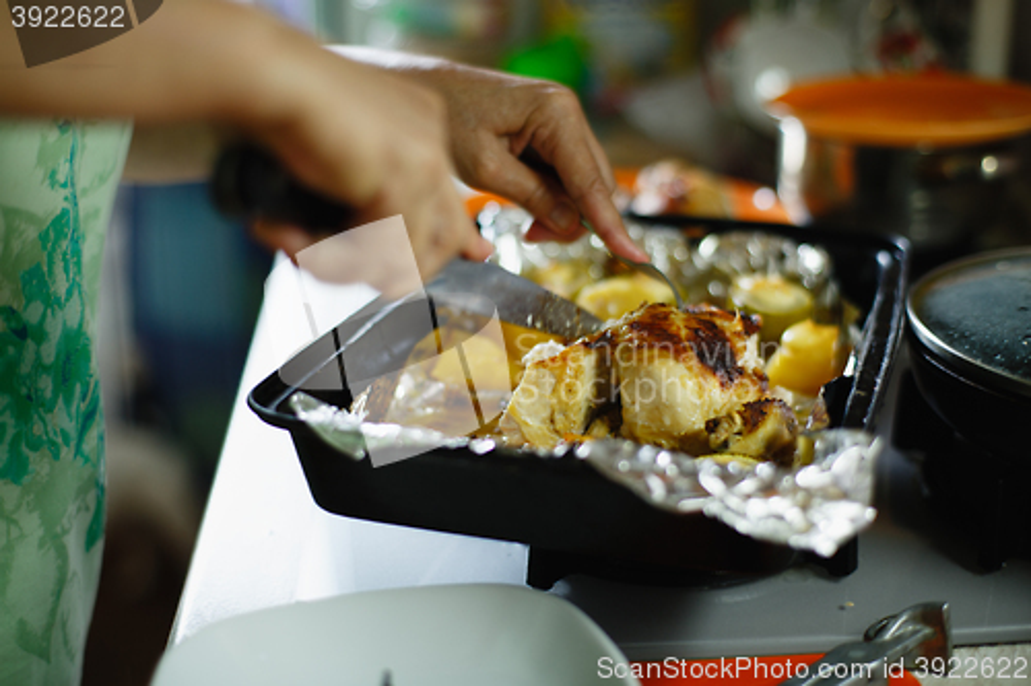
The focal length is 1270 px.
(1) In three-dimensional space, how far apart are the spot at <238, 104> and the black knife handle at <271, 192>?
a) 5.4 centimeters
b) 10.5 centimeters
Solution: a
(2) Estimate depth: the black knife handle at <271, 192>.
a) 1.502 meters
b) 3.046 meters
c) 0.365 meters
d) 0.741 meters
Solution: d
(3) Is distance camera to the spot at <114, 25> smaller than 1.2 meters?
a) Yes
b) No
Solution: a
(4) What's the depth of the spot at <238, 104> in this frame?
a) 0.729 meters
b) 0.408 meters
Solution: a
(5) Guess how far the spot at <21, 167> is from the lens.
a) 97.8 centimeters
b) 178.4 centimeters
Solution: a
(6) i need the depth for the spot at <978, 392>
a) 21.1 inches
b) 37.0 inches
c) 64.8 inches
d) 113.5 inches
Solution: b
